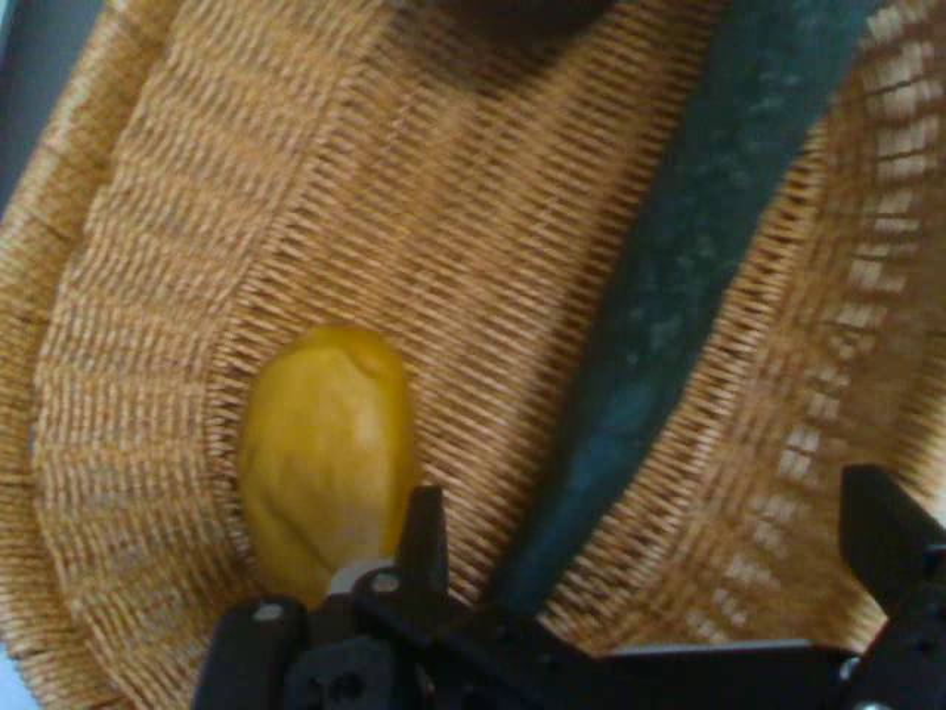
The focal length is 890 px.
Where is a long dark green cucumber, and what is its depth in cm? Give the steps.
Pixel: (693, 252)
Edges: (618, 267), (715, 317)
Span in pixels = sqrt((715 - 618)^2 + (317 - 267)^2) = 109 px
Actual span: about 3.2 cm
Distance = focal length * actual span / span in pixels = 890 * 3.2 / 109 = 26.1 cm
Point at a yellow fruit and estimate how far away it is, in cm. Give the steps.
Pixel: (327, 445)
Edges: (237, 476), (420, 453)
Span in pixels = sqrt((420 - 237)^2 + (476 - 453)^2) = 184 px
Actual span: about 5.7 cm
Distance = focal length * actual span / span in pixels = 890 * 5.7 / 184 = 27.6 cm
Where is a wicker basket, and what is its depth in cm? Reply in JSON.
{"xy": [133, 490], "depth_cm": 29.5}
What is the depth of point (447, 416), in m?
0.306
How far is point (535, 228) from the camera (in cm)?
31.0
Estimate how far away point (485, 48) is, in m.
0.316
